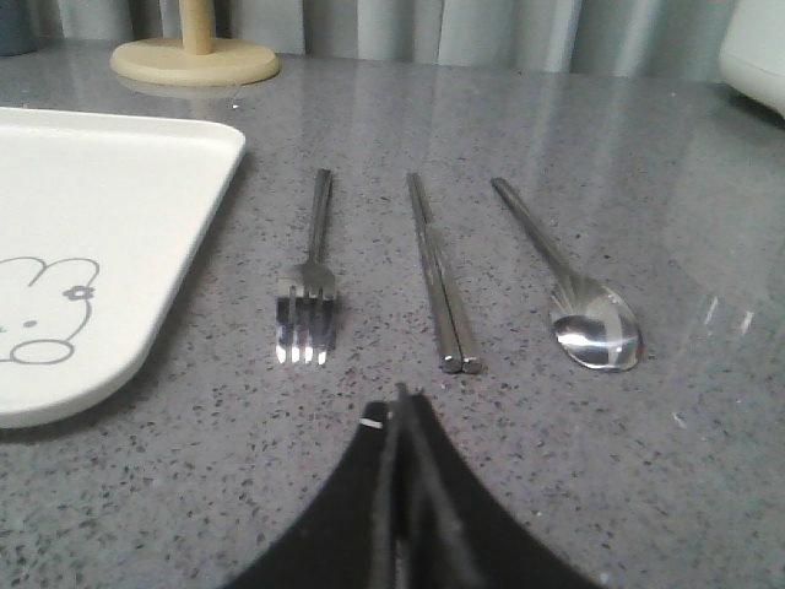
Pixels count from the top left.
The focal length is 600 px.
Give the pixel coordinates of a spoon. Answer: (577, 288)
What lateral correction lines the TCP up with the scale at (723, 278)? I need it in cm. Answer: No scale in view.
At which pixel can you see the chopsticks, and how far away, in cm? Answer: (440, 276), 27.5 cm
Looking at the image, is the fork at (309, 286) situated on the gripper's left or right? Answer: Left.
